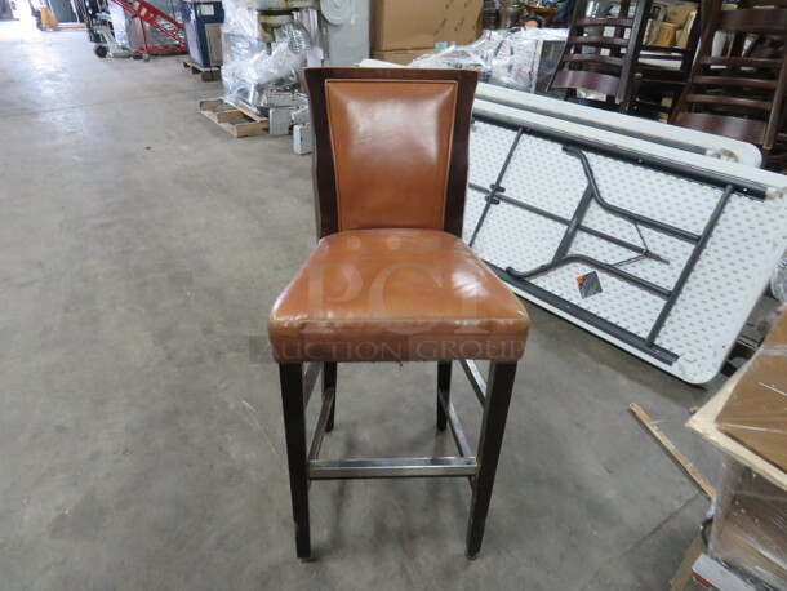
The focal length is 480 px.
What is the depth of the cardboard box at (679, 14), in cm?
396.9
